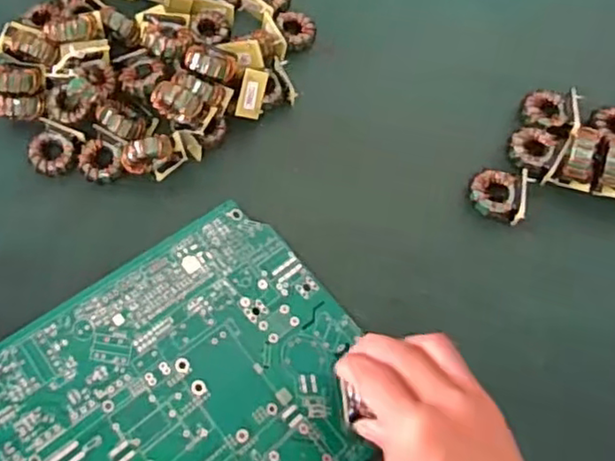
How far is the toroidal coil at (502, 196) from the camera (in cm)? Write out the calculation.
Endpoints: (467, 196), (527, 196)
True size ≈ 4.2 cm
Apparent size = 527 - 467 = 60 px
Focal length ≈ 640 px
Distance = focal length × true size / apparent size = 640 × 4.2 / 60 = 44.8 cm
